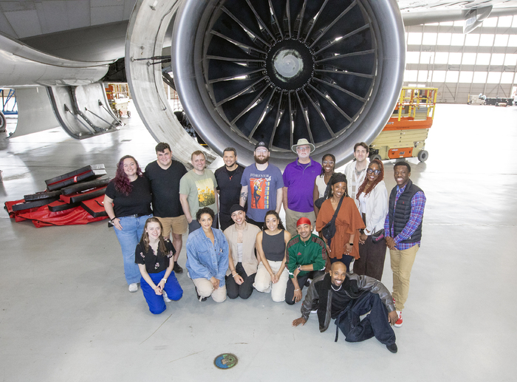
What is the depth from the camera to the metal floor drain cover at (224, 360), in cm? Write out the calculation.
Edges: (213, 363), (237, 358)
True span across the view: about 16.4 cm
Apparent span = sqrt((237 - 213)^2 + (363 - 358)^2) = 25 px
Focal length: about 330 px
Depth = focal length * true span / apparent span = 330 * 16.4 / 25 = 216.5 cm
